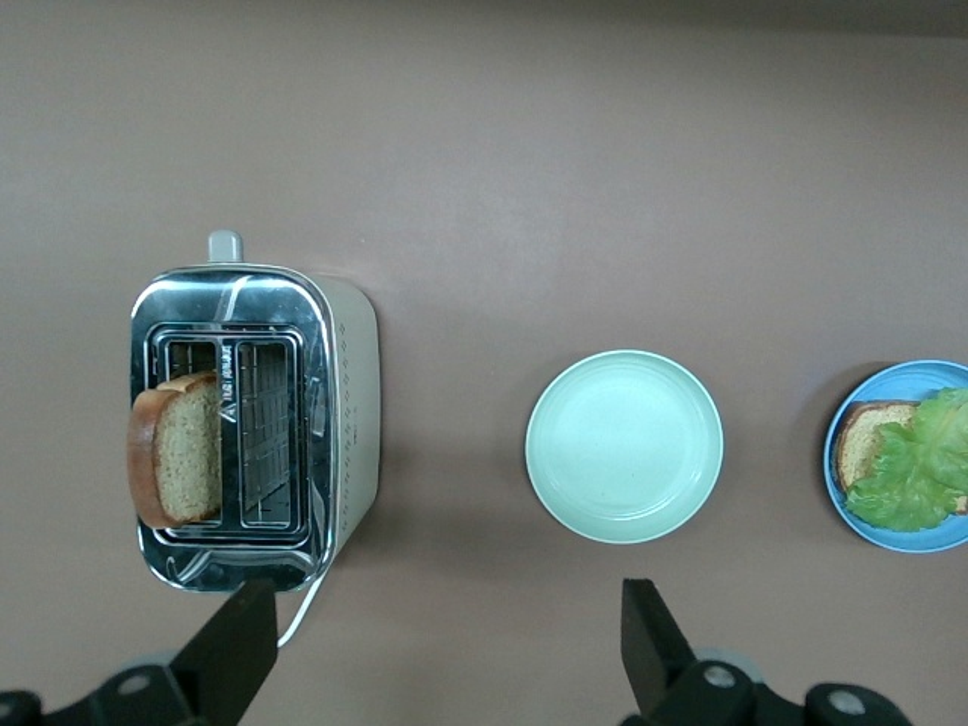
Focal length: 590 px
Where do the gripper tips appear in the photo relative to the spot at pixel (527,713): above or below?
above
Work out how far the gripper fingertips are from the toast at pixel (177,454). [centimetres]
31.6 cm
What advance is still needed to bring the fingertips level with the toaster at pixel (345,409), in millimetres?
292 mm
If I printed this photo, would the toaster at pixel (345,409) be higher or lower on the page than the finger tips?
higher
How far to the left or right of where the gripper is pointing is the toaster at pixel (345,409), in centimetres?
left by 10.1 cm
